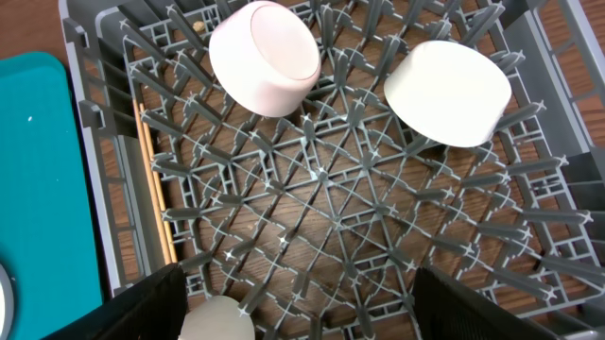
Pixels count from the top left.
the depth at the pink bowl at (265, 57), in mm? 277 mm
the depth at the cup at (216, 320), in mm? 287 mm
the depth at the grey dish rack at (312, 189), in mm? 373 mm
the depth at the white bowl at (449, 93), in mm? 269 mm
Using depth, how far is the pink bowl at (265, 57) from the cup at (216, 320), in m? 0.249 m
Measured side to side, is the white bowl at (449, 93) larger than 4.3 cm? Yep
